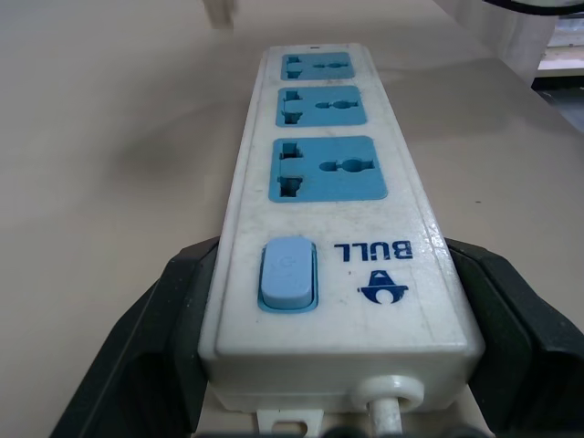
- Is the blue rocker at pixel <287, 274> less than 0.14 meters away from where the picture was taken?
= Yes.
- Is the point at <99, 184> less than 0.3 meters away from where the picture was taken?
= Yes.
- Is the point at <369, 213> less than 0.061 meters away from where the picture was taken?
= No.
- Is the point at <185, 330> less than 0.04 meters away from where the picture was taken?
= No.
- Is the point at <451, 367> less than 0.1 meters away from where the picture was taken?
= Yes.
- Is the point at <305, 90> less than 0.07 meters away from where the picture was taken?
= No.
